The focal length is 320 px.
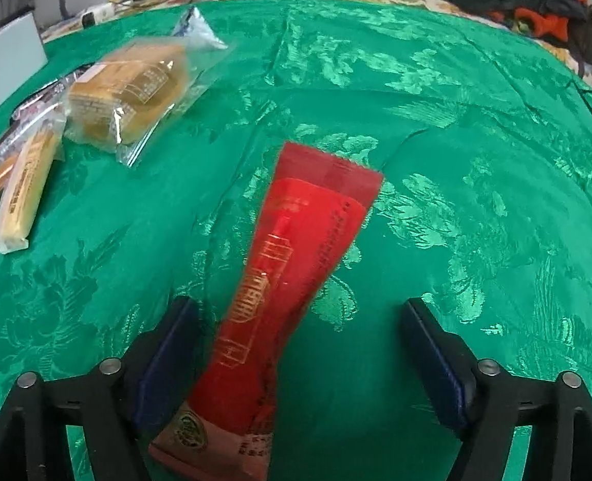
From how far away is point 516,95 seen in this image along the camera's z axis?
0.760 feet

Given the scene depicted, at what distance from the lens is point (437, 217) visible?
0.148 meters

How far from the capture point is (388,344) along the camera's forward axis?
114 millimetres

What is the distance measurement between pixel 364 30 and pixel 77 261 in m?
0.364

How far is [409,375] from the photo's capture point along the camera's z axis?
0.107 m

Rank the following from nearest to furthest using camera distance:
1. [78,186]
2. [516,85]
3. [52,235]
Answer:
[52,235] < [78,186] < [516,85]

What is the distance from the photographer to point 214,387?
0.087 metres

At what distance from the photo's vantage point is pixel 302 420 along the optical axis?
0.323ft

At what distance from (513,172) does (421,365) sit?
15.0cm

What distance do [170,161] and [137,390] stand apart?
140mm

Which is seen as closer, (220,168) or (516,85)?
(220,168)

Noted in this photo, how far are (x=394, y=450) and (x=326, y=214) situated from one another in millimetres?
88

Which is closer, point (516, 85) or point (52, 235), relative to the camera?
point (52, 235)

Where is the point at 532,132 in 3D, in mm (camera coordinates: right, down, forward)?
(194, -84, 195)

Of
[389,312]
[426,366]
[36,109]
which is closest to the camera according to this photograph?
[426,366]

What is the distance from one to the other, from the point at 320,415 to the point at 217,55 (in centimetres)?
30.3

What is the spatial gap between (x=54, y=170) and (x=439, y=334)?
0.245 m

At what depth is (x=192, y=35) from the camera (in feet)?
0.844

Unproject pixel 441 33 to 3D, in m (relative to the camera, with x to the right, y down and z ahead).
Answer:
(0.195, -0.270, 0.322)

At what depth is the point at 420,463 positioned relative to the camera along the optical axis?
87mm

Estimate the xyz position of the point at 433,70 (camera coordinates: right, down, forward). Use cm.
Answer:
(13.0, -15.7, 24.6)

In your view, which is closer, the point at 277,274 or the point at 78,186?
the point at 277,274

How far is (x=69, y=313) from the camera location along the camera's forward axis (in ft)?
0.386
